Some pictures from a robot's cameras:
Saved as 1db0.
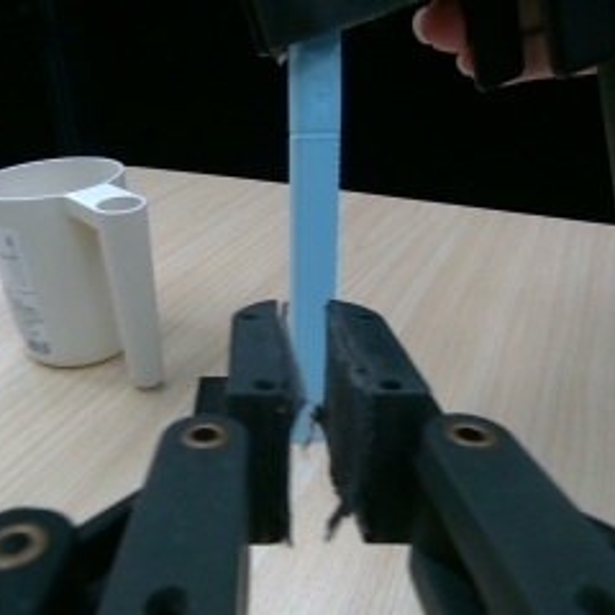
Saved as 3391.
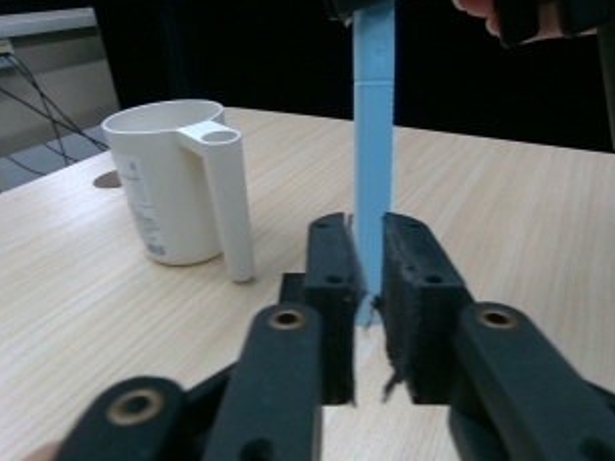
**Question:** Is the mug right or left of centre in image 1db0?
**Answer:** left

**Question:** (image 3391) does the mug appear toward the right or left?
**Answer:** left

